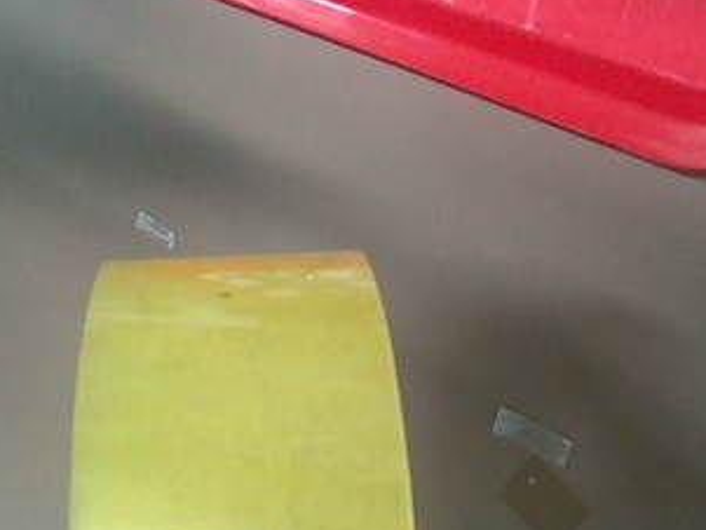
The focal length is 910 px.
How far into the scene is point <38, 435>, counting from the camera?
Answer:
Roughly 505mm.
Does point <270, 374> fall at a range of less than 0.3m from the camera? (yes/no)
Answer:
Yes.
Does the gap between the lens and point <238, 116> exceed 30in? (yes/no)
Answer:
No.
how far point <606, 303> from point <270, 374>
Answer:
Roughly 202mm.
